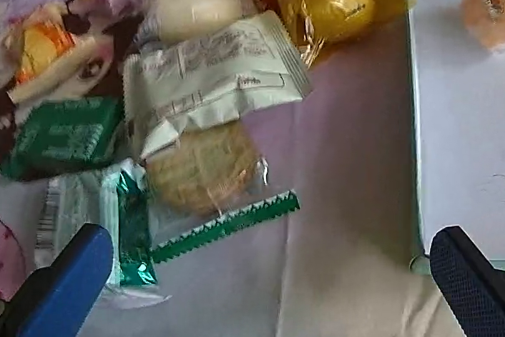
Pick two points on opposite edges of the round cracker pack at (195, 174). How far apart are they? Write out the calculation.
Real size ≈ 5.2 cm
Edges: (150, 191), (259, 152)
Size in the image = √((259 − 150)² + (191 − 152)²) = 116 px
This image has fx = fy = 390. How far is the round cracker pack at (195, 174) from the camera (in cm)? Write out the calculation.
Depth = focal length × real size / size in the image = 390 × 5.2 / 116 = 17.5 cm
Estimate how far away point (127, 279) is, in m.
0.138
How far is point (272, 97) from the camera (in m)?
0.161
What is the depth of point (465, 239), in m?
0.089
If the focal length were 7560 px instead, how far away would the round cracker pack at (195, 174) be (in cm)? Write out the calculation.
Depth = focal length × real size / size in the image = 7560 × 5.2 / 116 = 338.9 cm
